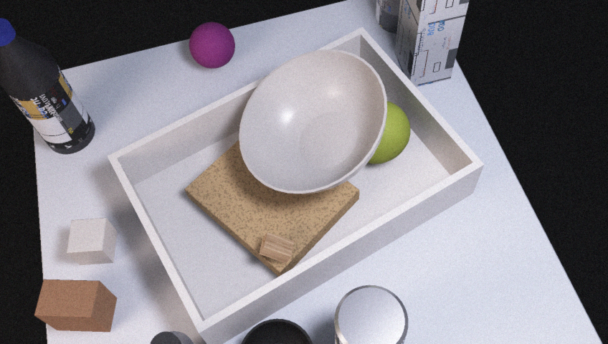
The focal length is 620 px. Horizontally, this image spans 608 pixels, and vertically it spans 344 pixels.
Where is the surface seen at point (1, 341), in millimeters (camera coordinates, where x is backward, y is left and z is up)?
(-1500, 730, -410)

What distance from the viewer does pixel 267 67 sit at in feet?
3.026

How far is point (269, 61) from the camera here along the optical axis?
3.045 feet

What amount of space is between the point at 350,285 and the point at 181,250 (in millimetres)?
217

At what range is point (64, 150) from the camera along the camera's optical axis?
2.818 feet

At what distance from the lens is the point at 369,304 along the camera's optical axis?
2.051ft

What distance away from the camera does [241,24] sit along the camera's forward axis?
1.958 m

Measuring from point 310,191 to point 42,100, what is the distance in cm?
35.4

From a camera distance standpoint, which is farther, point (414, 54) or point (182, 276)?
point (414, 54)

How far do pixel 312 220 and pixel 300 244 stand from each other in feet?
0.114

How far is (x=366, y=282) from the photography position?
0.751m

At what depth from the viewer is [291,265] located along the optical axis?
750 mm

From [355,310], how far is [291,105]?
0.970 ft

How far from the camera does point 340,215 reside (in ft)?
2.571

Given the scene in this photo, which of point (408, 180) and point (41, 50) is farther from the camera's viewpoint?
point (408, 180)

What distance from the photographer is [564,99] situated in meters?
1.749

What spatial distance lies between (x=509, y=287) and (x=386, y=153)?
217 mm

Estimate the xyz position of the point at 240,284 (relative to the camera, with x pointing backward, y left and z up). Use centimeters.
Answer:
(-75.5, 7.7, -13.7)

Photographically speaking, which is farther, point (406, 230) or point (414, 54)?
point (414, 54)

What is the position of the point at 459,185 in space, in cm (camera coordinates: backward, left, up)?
(-74.7, -18.7, -1.7)

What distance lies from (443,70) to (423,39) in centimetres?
8.7
